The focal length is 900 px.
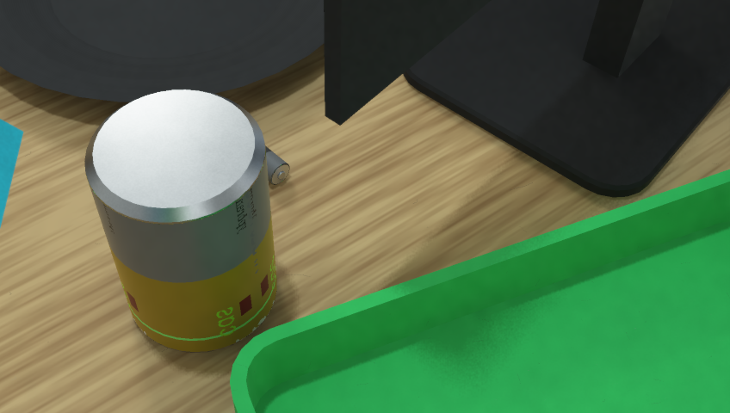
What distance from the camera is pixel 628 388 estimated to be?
427 millimetres

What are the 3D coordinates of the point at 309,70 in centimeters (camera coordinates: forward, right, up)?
(56.1, -3.5, 8.4)

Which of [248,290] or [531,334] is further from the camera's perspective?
[531,334]

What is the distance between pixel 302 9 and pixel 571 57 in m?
0.174

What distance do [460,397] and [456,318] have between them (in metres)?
0.043

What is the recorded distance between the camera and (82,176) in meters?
0.503

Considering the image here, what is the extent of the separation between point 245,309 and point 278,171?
101 mm

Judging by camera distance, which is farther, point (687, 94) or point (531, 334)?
point (687, 94)

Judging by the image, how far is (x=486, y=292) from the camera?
440 millimetres

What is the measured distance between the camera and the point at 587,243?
44.4 cm

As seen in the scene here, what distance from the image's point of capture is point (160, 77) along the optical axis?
1.758 ft

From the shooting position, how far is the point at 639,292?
46.1cm

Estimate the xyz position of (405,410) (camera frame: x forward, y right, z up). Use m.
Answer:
(0.416, 0.019, -0.094)

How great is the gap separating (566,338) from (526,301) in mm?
27

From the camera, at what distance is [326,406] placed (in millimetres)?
417

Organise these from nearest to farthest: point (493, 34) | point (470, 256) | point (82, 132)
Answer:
point (470, 256)
point (82, 132)
point (493, 34)

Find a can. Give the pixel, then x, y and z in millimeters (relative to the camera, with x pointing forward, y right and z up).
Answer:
(187,217), at (352, -69, -4)

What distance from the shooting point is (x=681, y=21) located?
586mm
